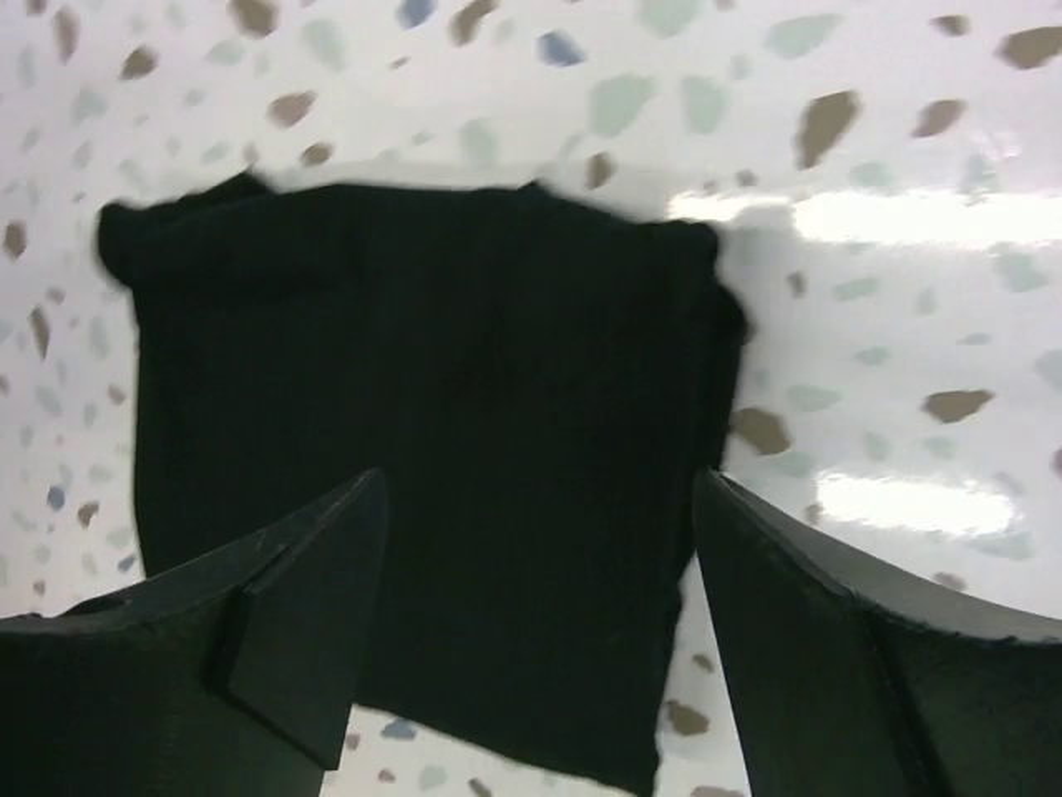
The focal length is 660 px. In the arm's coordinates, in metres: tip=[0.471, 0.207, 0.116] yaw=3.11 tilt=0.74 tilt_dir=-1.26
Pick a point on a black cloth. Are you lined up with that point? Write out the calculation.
Black cloth: pixel (521, 349)
Going straight down, the gripper lands at: (615, 414)
Error right in the image ≈ -0.035 m
Error up in the image ≈ 0.022 m
Image right, in the arm's axes = (cos(yaw), sin(yaw)) = (cos(3.11), sin(3.11)) = (-1.000, 0.032)
Image up, in the arm's axes = (-sin(yaw), cos(yaw)) = (-0.032, -1.000)
Move = error right × image right + error up × image up = -0.035 × (-1.000, 0.032) + 0.022 × (-0.032, -1.000) = (0.034, -0.023) m
Goal = tip + move = (0.471, 0.207) + (0.034, -0.023) = (0.505, 0.184) m
Length of the move = √(0.034² + (-0.023)²) = 0.041 m
Lined up (within 0.02 m)? 0.041 ≥ 0.02, so no
